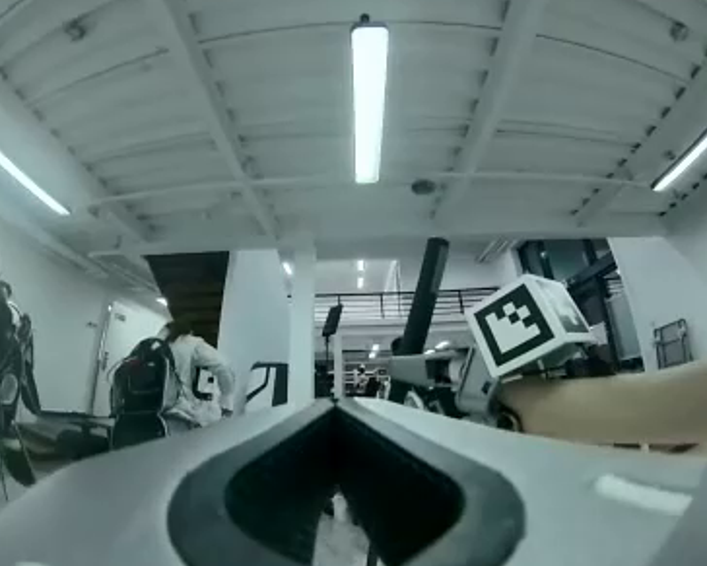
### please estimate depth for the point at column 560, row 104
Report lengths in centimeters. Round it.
172 centimeters

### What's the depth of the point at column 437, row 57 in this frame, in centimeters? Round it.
145 centimeters

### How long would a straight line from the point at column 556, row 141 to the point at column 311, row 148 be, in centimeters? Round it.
210 centimeters

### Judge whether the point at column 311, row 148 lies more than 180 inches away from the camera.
no

